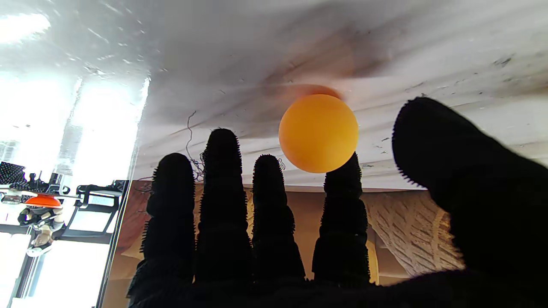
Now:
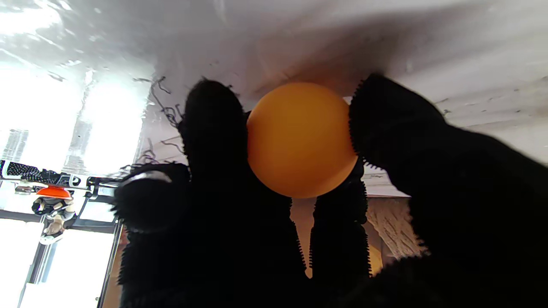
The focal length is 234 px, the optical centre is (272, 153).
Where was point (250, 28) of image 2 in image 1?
[268, 24]
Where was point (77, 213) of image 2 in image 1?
[66, 223]
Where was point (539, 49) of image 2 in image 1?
[486, 38]
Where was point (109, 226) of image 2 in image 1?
[101, 235]
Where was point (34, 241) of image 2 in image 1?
[21, 254]
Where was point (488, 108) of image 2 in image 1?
[456, 91]
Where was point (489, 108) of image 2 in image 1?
[457, 90]
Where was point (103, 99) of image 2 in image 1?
[129, 90]
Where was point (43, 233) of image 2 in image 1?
[30, 245]
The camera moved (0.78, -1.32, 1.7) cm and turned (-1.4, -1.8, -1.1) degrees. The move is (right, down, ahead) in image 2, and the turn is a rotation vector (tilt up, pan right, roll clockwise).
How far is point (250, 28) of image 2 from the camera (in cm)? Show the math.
Same point in image 1: (268, 24)
Lens distortion: small
With the camera's turn undone = (268, 24) rotated by (1.4, 1.8, 1.1) degrees = (278, 16)
Parallax in x = 278 - 250 = 28 px
Pixels from centre = 278 - 272 = 6 px
Depth = (focal length × move right - pixels from centre × move ahead) / parallax = (234 × 0.78 - 6 × 1.7) / 28 = (182.52 - 10.2) / 28 = 172.32 / 28 = 6.2 cm
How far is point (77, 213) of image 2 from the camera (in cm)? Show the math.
Same point in image 1: (66, 223)
Lens distortion: small
With the camera's turn undone = (66, 223) rotated by (1.4, 1.8, 1.1) degrees = (79, 211)
Parallax in x = 79 - 77 = 2 px, too small to triangulate
Estimated depth ≈ 289.8 cm
